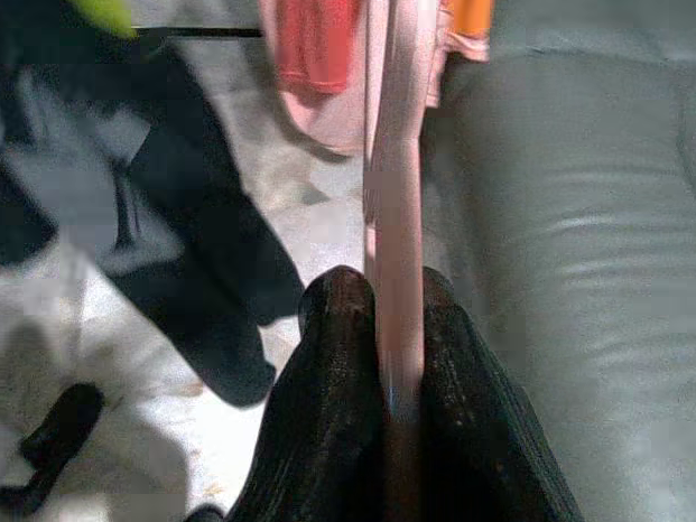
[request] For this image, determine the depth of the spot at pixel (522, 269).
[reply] 42.1 cm
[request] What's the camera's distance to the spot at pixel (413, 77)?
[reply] 6.6 cm
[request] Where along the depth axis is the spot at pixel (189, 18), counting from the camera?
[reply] 100.0 cm
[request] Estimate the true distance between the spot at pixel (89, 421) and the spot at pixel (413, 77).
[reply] 73.9 cm
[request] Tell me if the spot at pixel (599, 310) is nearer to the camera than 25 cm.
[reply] No
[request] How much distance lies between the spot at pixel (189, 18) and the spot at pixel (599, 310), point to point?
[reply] 101.9 cm
